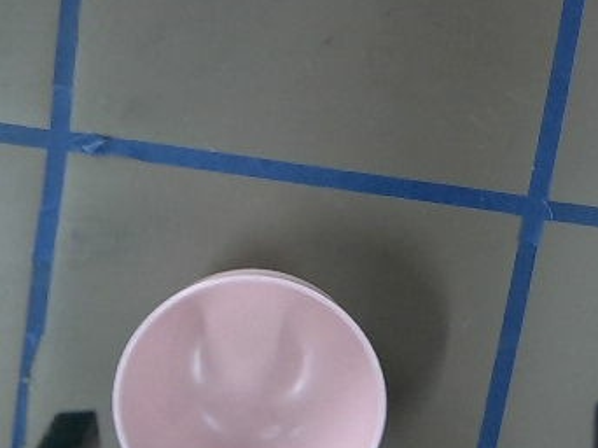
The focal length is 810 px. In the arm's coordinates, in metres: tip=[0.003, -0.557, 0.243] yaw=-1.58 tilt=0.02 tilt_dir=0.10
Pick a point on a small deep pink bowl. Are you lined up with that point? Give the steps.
Small deep pink bowl: at (249, 410)
Going straight down, the gripper lands at: (311, 212)
Error right in the image ≈ -0.034 m
Error up in the image ≈ -0.102 m
Image right, in the arm's axes = (cos(yaw), sin(yaw)) = (cos(-1.58), sin(-1.58)) = (-0.009, -1.000)
Image up, in the arm's axes = (-sin(yaw), cos(yaw)) = (1.000, -0.009)
Move = error right × image right + error up × image up = -0.034 × (-0.009, -1.000) + (-0.102) × (1.000, -0.009) = (-0.102, 0.035) m
New position = tip + move = (0.003, -0.557) + (-0.102, 0.035) = (-0.099, -0.522) m
Distance to move = √((-0.102)² + 0.035²) = 0.108 m
Lined up (within 0.02 m)? 0.108 ≥ 0.02, so no
